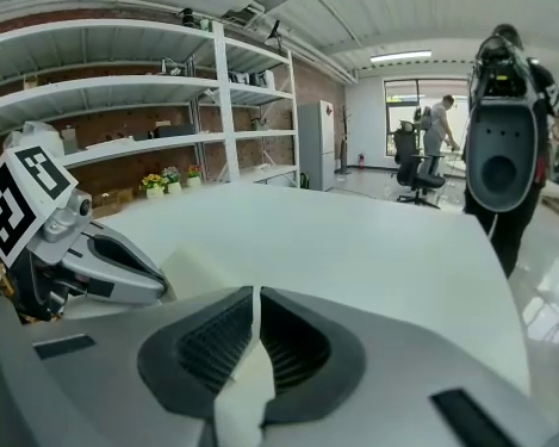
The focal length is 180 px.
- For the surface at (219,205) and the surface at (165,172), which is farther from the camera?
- The surface at (165,172).
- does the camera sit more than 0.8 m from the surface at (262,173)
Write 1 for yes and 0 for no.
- 1
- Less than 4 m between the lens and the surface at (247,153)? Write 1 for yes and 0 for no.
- 1
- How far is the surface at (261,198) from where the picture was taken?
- About 0.51 m.
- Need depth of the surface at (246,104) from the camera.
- About 1.95 m.
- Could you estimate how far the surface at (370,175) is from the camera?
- About 4.20 m.
